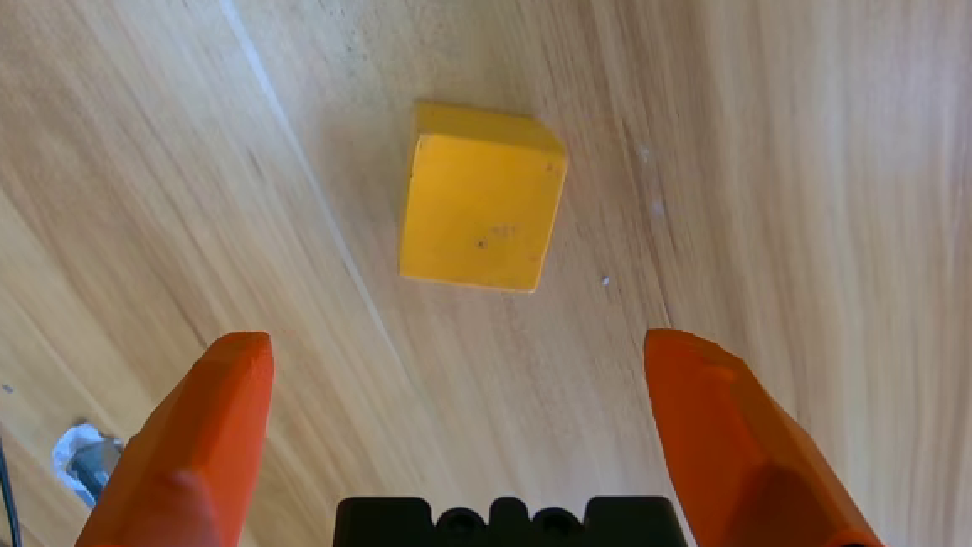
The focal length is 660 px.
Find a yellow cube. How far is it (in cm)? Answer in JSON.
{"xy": [488, 169], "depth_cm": 16.7}
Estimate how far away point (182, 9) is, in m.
0.180
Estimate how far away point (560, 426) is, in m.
0.257
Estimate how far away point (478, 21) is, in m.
0.185
